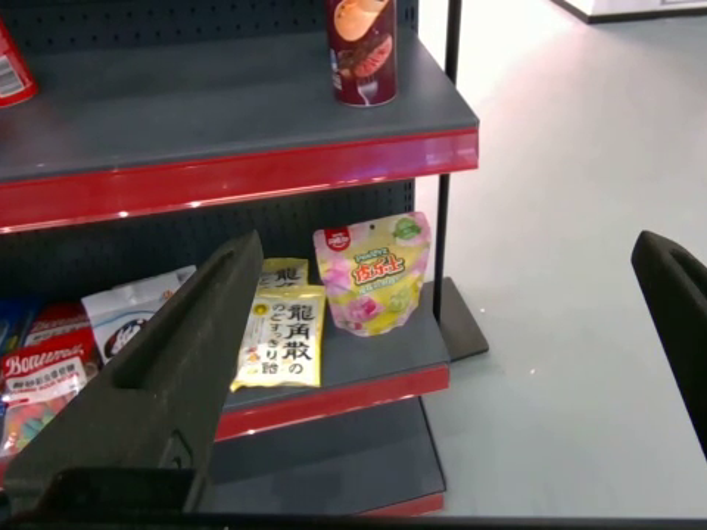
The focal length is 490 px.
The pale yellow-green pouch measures 0.166 metres across.
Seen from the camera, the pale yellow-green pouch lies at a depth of 0.753 metres.
